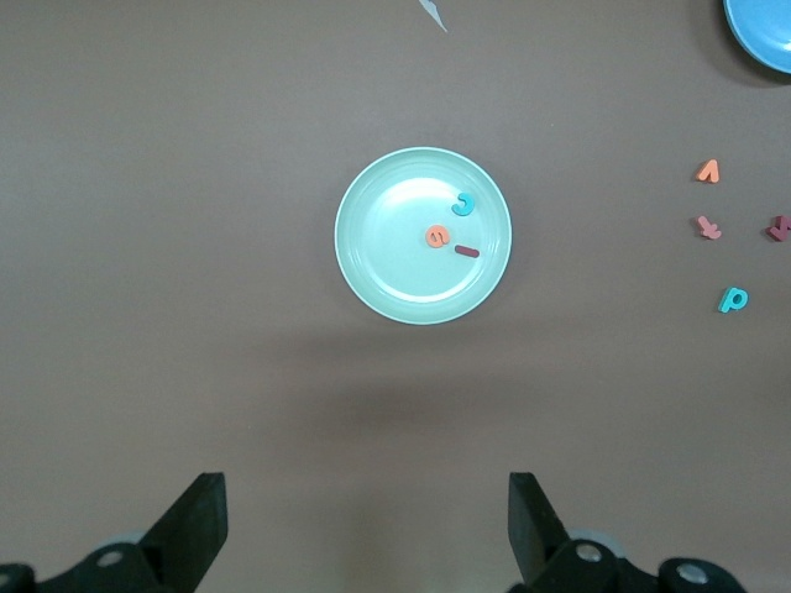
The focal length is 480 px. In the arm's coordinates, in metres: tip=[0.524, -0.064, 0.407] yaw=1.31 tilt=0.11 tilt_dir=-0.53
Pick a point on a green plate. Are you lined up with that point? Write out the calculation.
Green plate: at (415, 283)
Spot straight below the gripper: (400, 286)
Gap right in the picture ≈ 0.018 m
Gap up in the picture ≈ 0.003 m
Picture right, in the arm's axes = (cos(yaw), sin(yaw)) = (cos(1.31), sin(1.31)) = (0.258, 0.966)
Picture up, in the arm's axes = (-sin(yaw), cos(yaw)) = (-0.966, 0.258)
Move = gap right · picture right + gap up · picture up = 0.018 · (0.258, 0.966) + 0.003 · (-0.966, 0.258) = (0.002, 0.018) m
New position = tip + move = (0.524, -0.064) + (0.002, 0.018) = (0.526, -0.046) m
Length of the move = √(0.002² + 0.018²) = 0.018 m
Lined up (within 0.02 m)? 0.018 < 0.02, so yes
